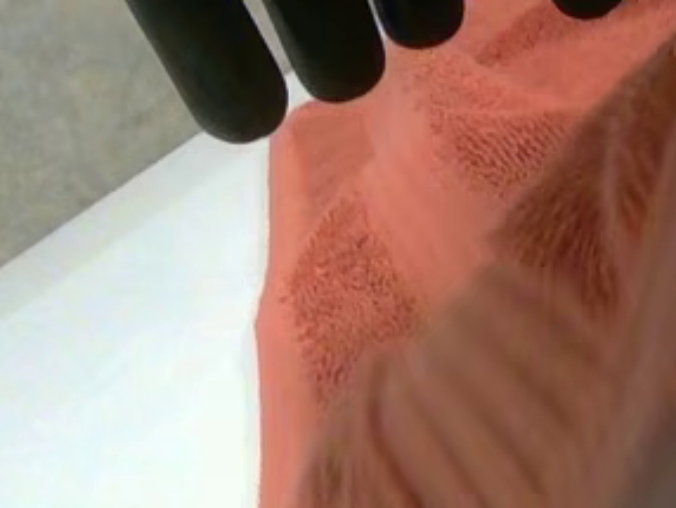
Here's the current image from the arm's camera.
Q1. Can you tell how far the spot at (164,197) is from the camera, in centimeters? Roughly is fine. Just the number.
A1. 52

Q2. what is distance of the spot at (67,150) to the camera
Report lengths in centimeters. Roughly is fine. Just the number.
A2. 64

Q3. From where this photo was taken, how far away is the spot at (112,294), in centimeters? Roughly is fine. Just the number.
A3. 42

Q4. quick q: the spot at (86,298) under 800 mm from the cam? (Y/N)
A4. Y.

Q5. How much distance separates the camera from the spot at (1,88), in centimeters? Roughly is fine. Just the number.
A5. 62

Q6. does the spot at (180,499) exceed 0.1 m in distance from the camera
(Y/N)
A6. Y.

